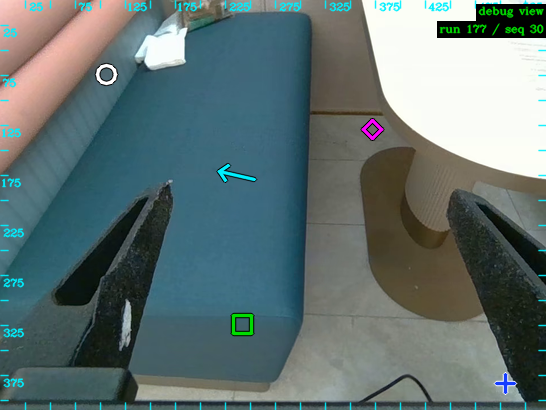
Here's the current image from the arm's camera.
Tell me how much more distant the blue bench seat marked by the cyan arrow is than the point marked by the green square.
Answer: 19.8 cm.
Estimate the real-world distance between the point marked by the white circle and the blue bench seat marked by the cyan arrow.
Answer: 45.8 cm.
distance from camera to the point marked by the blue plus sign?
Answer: 85.9 cm.
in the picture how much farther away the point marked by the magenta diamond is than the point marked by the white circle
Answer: 53.6 cm.
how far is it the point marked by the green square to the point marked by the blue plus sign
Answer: 71.0 cm.
